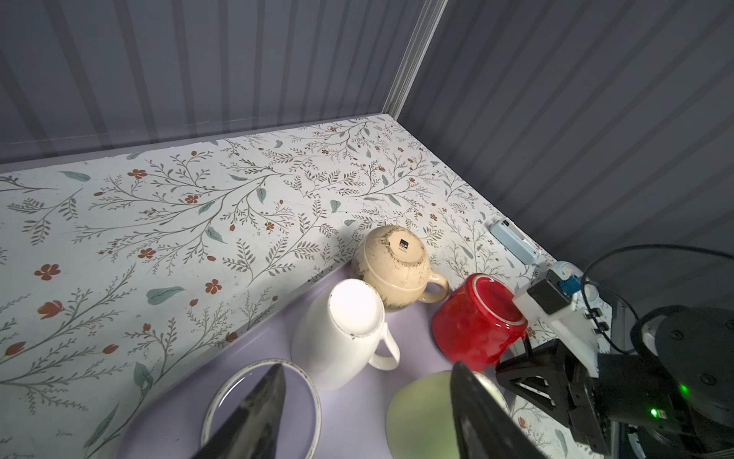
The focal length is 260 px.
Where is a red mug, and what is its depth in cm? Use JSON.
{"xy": [478, 324], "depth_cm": 29.7}
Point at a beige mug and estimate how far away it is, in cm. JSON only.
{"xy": [391, 263], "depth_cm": 29.5}
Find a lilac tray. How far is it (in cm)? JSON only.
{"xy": [164, 431], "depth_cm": 21.0}
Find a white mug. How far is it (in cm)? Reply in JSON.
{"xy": [342, 327], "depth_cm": 21.0}
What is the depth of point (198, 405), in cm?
22.7
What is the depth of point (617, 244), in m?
0.550
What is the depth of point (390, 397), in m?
0.290
